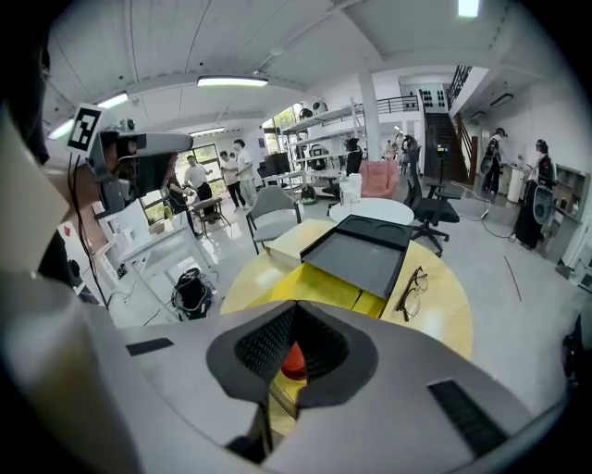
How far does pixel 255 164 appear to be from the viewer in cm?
583.2

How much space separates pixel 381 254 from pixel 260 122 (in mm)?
5985

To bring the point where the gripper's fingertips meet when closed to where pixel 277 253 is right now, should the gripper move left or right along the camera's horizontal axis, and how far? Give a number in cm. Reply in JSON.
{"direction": "left", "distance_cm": 5.1}

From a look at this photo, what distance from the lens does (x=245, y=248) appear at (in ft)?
7.088

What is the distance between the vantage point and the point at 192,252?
94.8 cm

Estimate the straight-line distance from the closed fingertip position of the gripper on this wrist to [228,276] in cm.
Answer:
183.9

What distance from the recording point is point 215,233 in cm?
289.3

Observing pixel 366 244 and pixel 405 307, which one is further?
pixel 366 244

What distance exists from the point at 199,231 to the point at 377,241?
153.56 inches

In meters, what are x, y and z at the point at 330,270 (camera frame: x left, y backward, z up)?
(-0.071, -0.285, -0.079)

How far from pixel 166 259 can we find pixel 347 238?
1305mm

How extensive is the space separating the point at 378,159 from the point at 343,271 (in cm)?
302.4

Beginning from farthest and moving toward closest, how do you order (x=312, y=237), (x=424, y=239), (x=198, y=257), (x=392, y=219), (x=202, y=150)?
(x=202, y=150) → (x=424, y=239) → (x=198, y=257) → (x=392, y=219) → (x=312, y=237)

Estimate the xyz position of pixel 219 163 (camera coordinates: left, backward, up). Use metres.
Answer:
(3.368, -5.306, 3.043)

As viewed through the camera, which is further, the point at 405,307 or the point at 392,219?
the point at 392,219

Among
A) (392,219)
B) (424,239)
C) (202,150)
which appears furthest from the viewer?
(202,150)

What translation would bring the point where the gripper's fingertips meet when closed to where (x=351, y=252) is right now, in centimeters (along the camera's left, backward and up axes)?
(-13.8, -21.7, 0.7)

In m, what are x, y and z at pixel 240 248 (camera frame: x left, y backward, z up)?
(0.923, -2.176, -0.251)

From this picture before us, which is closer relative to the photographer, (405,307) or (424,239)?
(405,307)

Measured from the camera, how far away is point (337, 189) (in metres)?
2.154

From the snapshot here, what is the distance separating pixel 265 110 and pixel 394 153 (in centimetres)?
558.3

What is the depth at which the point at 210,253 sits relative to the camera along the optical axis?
2.213 meters

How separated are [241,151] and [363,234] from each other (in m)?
3.394

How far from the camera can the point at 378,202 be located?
2.922 feet

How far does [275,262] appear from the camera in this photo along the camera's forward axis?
42.7cm

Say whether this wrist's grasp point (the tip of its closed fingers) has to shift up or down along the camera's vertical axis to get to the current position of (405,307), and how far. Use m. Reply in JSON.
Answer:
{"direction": "down", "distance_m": 0.102}

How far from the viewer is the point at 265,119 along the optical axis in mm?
4116
